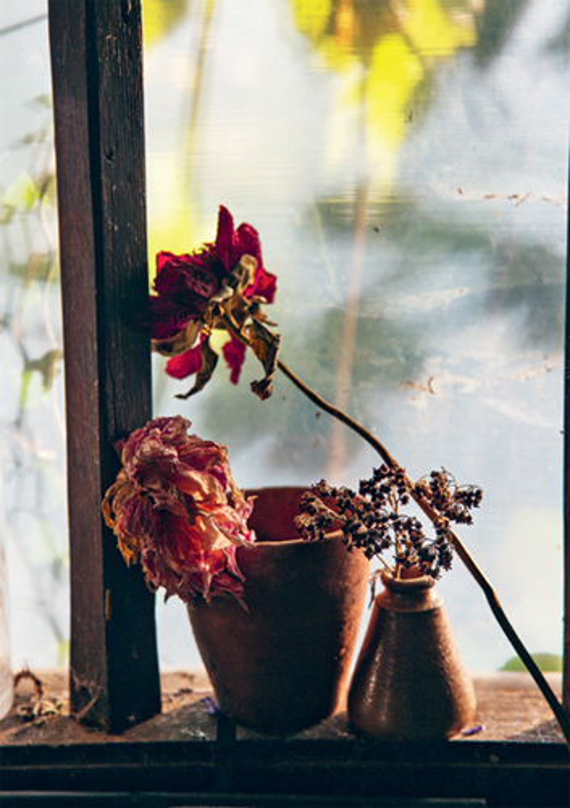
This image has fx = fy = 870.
- Quick one: depth of the dried flower head at (x=213, y=306)? Measure in cm. Reply in plain English.
- Around 38.3 centimeters.
- Please report the distance between the lens and the pink dried dahlia at (x=178, y=511). Measure in cm. Reply in plain English.
- It's roughly 36.8 centimeters from the lens.
- At what distance from the camera does the surface at (x=238, y=559) appear? Measure in cm. Reply in plain English.
- Approximately 38.8 centimeters.
- How far into the scene is the surface at (x=112, y=39), counting from the camera? Measure in cm. Reply in plain English.
- Close to 39.3 centimeters.
- I need to know: is the surface at (x=123, y=99) over 20 centimeters from the camera? True or false?
- true
- What depth does the camera see the surface at (x=270, y=353) at? Measure in cm. Reply in plain English.
- Roughly 39.1 centimeters.
- Calculate the distance from the pink dried dahlia at (x=178, y=511) to the surface at (x=270, y=353). Measure in cm. Reply in plain English.
- Around 8.2 centimeters.
